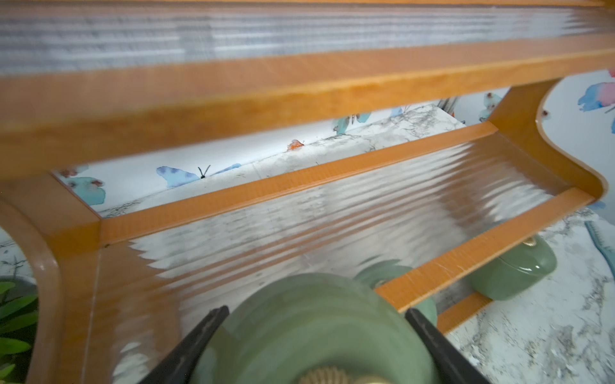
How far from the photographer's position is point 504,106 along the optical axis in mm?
300

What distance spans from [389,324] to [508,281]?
305mm

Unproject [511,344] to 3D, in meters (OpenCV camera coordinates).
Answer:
(0.276, 0.191, 0.295)

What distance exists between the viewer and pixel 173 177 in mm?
374

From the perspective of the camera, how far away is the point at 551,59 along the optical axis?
0.265 ft

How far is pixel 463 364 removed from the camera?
6.4cm

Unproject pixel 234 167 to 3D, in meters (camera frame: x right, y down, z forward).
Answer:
(-0.148, -0.051, 0.424)

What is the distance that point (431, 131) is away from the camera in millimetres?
583

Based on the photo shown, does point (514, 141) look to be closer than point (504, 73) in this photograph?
No

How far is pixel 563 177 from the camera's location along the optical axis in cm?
25.5

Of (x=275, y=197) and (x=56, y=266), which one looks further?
(x=275, y=197)

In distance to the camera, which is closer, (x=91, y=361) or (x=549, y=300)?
(x=91, y=361)

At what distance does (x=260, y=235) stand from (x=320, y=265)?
0.105 metres

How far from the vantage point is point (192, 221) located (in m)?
0.179

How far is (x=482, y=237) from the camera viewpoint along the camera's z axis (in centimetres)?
19.8

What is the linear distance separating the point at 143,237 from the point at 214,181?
0.242 metres

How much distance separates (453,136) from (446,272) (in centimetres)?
19.7

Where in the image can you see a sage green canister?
(309,342)
